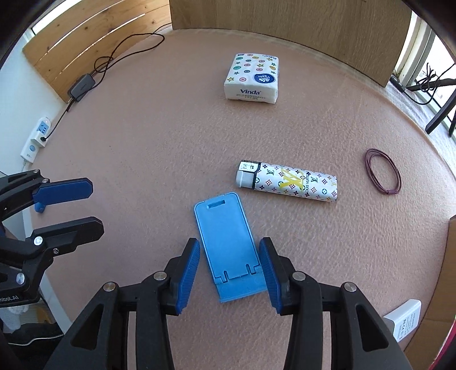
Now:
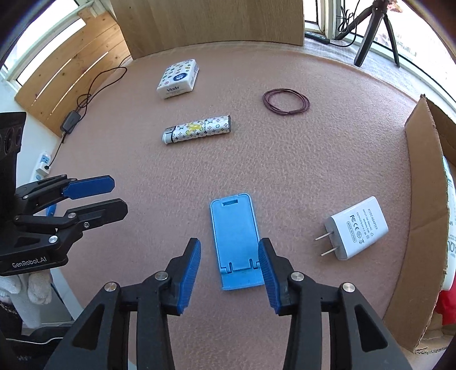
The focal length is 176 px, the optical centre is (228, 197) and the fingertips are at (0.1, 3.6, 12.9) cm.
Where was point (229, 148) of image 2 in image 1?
[329, 227]
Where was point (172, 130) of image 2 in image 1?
[254, 169]
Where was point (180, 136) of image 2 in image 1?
[269, 187]
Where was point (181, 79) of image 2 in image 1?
[267, 84]
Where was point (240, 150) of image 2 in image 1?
[340, 233]
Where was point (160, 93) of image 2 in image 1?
[227, 90]
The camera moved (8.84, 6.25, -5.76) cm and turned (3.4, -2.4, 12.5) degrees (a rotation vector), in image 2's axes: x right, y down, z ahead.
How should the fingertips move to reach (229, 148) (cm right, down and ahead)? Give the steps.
Same point in image 1: (329, 227)
Lens distortion: too large to triangulate
Estimated depth: about 17.6 cm
Right of the camera = (x - centre x) * depth / focal length = (229 - 228) * 17.6 / 176 = 0.1 cm
Down from the camera = (y - centre y) * depth / focal length = (148 - 197) * 17.6 / 176 = -4.9 cm
From the fingertips = (right, down, depth) - fingertips = (0.1, -4.9, 17.6) - (0.1, 3.6, 12.9) = (0.0, -8.5, 4.7) cm
Would the fingertips close on that exact spot? no
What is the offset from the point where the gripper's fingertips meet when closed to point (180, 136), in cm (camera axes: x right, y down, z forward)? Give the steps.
Same point in image 1: (269, 187)
Lens distortion: small
With the camera's turn undone = (269, 187) rotated by (-3.4, 2.4, -12.5) degrees = (275, 188)
Shift in x = 275 - 180 = 95 px
Pixels from centre = 275 - 228 = 47 px
Depth = (focal length * move right - pixels from centre * move ahead) / shift = (176 * 8.84 - 47 * (-5.76)) / 95 = (1555.84 - (-270.72)) / 95 = 1826.56 / 95 = 19.2 cm
Right of the camera: about -5.6 cm
Down from the camera: about -7.2 cm
From the fingertips = (right, down, depth) - fingertips = (-5.6, -7.2, 19.2) - (0.1, 3.6, 12.9) = (-5.7, -10.8, 6.3) cm
Would the fingertips close on that exact spot? no
